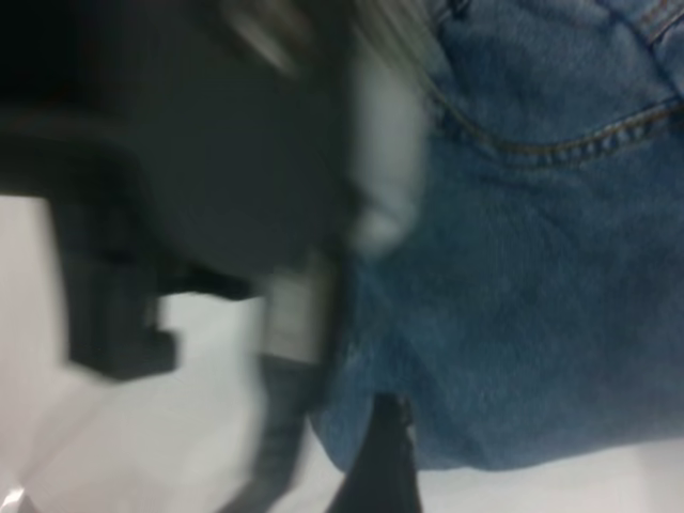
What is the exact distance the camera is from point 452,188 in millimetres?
269

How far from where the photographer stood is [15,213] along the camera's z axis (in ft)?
1.680

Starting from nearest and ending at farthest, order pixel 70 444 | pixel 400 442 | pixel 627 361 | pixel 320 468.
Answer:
pixel 400 442 < pixel 627 361 < pixel 320 468 < pixel 70 444

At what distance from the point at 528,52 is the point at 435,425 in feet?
0.509

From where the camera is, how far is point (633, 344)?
0.234 metres

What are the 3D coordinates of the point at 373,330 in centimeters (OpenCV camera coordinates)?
(1.6, 2.9, 27.7)

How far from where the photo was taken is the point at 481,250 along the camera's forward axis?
0.260 metres

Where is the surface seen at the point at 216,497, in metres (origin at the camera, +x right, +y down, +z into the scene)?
(-0.069, 0.135, 0.375)

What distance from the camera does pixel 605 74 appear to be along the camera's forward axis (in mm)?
252

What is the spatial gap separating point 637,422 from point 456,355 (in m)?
0.068

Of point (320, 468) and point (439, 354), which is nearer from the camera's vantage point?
point (439, 354)

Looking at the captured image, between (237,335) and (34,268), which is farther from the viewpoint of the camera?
(34,268)

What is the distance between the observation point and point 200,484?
1.255 feet

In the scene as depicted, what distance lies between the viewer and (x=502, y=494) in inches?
11.11

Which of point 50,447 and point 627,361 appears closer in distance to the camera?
point 627,361

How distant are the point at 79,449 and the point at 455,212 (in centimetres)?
31.9

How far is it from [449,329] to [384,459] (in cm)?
16.6

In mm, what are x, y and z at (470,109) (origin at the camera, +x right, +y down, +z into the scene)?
(56, -64, 272)

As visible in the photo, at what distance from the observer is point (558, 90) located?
259mm

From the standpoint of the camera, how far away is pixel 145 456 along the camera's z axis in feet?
1.341

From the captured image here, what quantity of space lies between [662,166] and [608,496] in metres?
0.130

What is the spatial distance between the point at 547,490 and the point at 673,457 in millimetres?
51

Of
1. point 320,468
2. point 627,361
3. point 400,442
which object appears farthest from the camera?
point 320,468
